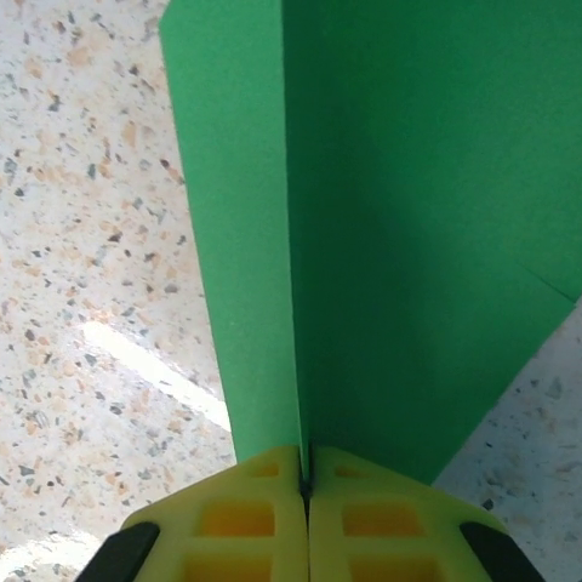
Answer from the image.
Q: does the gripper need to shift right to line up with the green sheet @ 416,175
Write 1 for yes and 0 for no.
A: 1
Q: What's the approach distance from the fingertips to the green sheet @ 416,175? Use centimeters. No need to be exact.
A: 2
